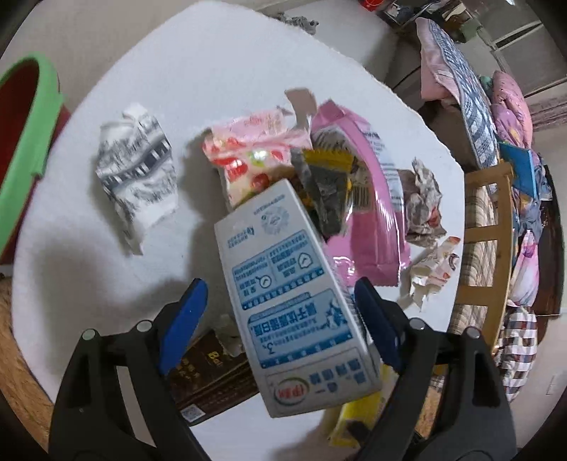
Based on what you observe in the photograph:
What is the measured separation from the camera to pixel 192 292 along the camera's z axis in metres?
0.094

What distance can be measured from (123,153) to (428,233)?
0.750 feet

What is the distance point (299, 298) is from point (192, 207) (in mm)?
97

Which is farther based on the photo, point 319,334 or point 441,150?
point 441,150

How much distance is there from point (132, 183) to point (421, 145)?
1.109ft

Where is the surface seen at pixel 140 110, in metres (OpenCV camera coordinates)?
(-0.094, -0.075, 0.108)

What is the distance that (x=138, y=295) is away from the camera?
119 mm

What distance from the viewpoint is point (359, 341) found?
0.233 ft

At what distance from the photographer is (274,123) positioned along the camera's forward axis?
0.479 ft

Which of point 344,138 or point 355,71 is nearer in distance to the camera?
point 344,138

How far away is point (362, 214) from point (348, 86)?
0.175 metres

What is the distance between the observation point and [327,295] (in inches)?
3.28

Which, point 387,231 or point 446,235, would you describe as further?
point 446,235

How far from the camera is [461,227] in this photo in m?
0.286

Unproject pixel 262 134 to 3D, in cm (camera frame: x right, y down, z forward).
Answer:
(-1.4, -6.0, 13.9)

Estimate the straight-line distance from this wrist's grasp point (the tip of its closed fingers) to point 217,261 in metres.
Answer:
0.047

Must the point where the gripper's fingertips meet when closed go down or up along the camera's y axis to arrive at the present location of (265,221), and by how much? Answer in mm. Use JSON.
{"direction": "up", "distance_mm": 36}

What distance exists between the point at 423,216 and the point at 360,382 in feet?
0.439

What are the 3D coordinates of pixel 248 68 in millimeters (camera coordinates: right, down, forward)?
(-32, -147, 168)

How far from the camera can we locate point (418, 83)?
52.9 cm

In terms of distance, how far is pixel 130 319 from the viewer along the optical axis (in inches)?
4.48

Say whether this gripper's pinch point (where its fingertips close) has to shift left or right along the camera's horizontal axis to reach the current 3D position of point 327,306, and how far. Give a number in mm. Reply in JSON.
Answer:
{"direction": "right", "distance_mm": 18}

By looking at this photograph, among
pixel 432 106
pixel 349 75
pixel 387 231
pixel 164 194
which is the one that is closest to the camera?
pixel 164 194

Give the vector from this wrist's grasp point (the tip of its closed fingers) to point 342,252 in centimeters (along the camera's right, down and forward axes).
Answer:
(3.8, -1.7, 0.1)

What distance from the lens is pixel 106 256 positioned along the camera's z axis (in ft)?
0.370

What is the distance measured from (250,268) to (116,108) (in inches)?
6.68

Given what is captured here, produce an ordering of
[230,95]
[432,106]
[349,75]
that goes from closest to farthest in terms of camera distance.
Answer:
[230,95] → [349,75] → [432,106]
